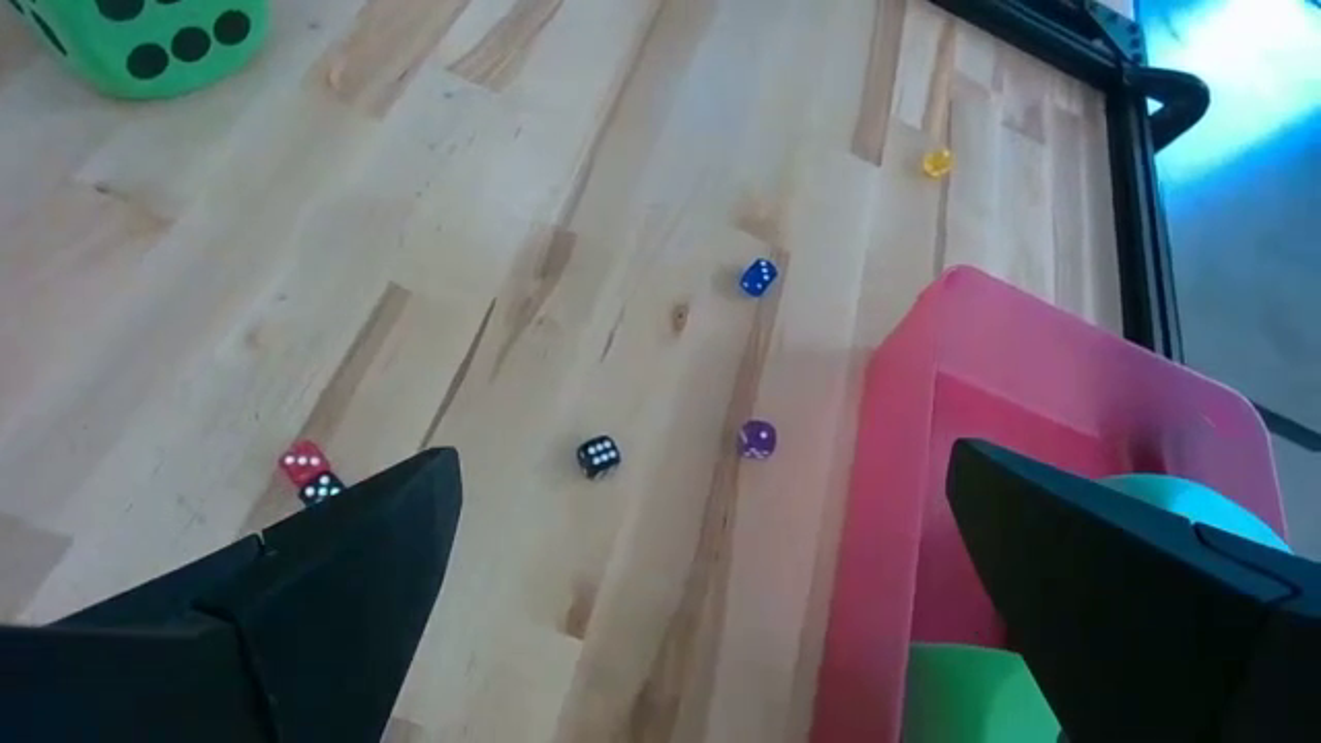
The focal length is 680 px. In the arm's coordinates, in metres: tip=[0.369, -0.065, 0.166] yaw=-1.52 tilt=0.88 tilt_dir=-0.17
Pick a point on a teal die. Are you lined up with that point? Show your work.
Teal die: pixel (149, 48)
Spot straight below the gripper: (562, 626)
Error right in the image ≈ -0.191 m
Error up in the image ≈ 0.208 m
Image right, in the arm's axes = (cos(yaw), sin(yaw)) = (cos(-1.52), sin(-1.52)) = (0.051, -0.999)
Image up, in the arm's axes = (-sin(yaw), cos(yaw)) = (0.999, 0.051)
Move = error right × image right + error up × image up = -0.191 × (0.051, -0.999) + 0.208 × (0.999, 0.051) = (0.198, 0.201) m
Goal = tip + move = (0.369, -0.065) + (0.198, 0.201) = (0.567, 0.136) m
Length of the move = √(0.198² + 0.201²) = 0.282 m
Lined up (within 0.02 m)? 0.282 ≥ 0.02, so no
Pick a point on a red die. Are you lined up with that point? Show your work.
Red die: pixel (304, 463)
Spot straight below the gripper: (562, 626)
Error right in the image ≈ -0.101 m
Error up in the image ≈ 0.051 m
Image right, in the arm's axes = (cos(yaw), sin(yaw)) = (cos(-1.52), sin(-1.52)) = (0.051, -0.999)
Image up, in the arm's axes = (-sin(yaw), cos(yaw)) = (0.999, 0.051)
Move = error right × image right + error up × image up = -0.101 × (0.051, -0.999) + 0.051 × (0.999, 0.051) = (0.046, 0.104) m
Goal = tip + move = (0.369, -0.065) + (0.046, 0.104) = (0.415, 0.039) m
Length of the move = √(0.046² + 0.104²) = 0.114 m
Lined up (within 0.02 m)? 0.114 ≥ 0.02, so no
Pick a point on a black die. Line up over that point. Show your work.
Black die: pixel (599, 453)
Spot straight below the gripper: (562, 626)
Error right in the image ≈ 0.008 m
Error up in the image ≈ 0.067 m
Image right, in the arm's axes = (cos(yaw), sin(yaw)) = (cos(-1.52), sin(-1.52)) = (0.051, -0.999)
Image up, in the arm's axes = (-sin(yaw), cos(yaw)) = (0.999, 0.051)
Move = error right × image right + error up × image up = 0.008 × (0.051, -0.999) + 0.067 × (0.999, 0.051) = (0.067, -0.005) m
Goal = tip + move = (0.369, -0.065) + (0.067, -0.005) = (0.436, -0.070) m
Length of the move = √(0.067² + (-0.005)²) = 0.067 m
Lined up before moving (within 0.02 m)? 0.067 ≥ 0.02, so no
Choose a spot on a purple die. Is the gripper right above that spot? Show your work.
Purple die: pixel (758, 432)
Spot straight below the gripper: (562, 626)
Error right in the image ≈ 0.080 m
Error up in the image ≈ 0.085 m
Image right, in the arm's axes = (cos(yaw), sin(yaw)) = (cos(-1.52), sin(-1.52)) = (0.051, -0.999)
Image up, in the arm's axes = (-sin(yaw), cos(yaw)) = (0.999, 0.051)
Move = error right × image right + error up × image up = 0.080 × (0.051, -0.999) + 0.085 × (0.999, 0.051) = (0.089, -0.076) m
Goal = tip + move = (0.369, -0.065) + (0.089, -0.076) = (0.458, -0.141) m
Length of the move = √(0.089² + (-0.076)²) = 0.117 m
Lined up (within 0.02 m)? 0.117 ≥ 0.02, so no
